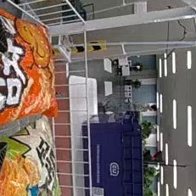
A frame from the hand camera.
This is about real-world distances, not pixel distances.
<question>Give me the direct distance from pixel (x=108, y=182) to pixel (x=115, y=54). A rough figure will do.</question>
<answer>1578 mm</answer>
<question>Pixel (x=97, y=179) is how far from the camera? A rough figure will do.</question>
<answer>1039 mm</answer>
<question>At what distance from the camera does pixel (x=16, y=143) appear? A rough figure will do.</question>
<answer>254 mm</answer>
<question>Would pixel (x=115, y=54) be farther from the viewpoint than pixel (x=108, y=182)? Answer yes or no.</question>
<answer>yes</answer>
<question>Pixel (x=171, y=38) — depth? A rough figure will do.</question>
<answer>2035 mm</answer>
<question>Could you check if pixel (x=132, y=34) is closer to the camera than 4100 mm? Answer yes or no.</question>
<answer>yes</answer>
